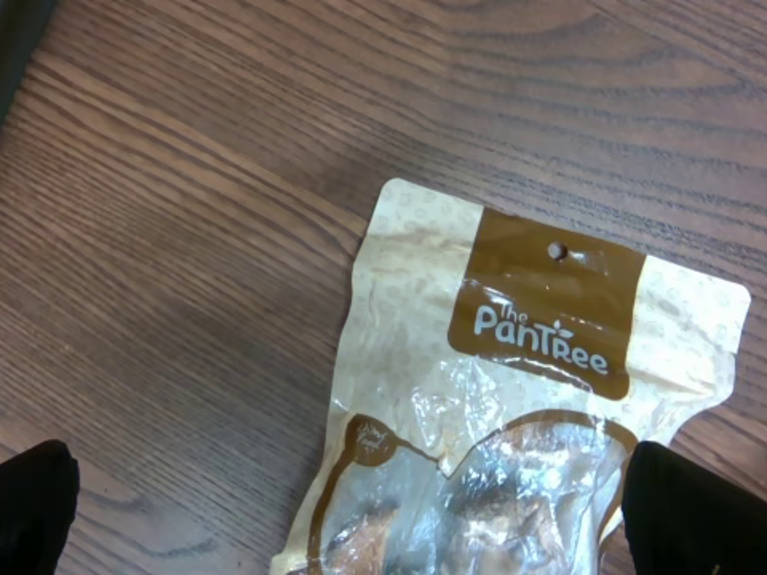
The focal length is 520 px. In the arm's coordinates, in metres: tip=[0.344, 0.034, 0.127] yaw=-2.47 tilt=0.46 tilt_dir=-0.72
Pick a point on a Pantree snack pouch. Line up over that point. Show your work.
Pantree snack pouch: pixel (537, 350)
Where the gripper would land: (364, 369)
Error right in the picture ≈ 0.066 m
Error up in the picture ≈ 0.011 m
Picture right, in the arm's axes = (cos(yaw), sin(yaw)) = (cos(-2.47), sin(-2.47)) = (-0.783, -0.622)
Picture up, in the arm's axes = (-sin(yaw), cos(yaw)) = (0.622, -0.783)
Move = error right × picture right + error up × picture up = 0.066 × (-0.783, -0.622) + 0.011 × (0.622, -0.783) = (-0.045, -0.050) m
Target = tip + move = (0.344, 0.034) + (-0.045, -0.050) = (0.299, -0.016) m
Length of the move = √((-0.045)² + (-0.050)²) = 0.067 m
Lined up before moving (within 0.02 m)? 0.067 ≥ 0.02, so no
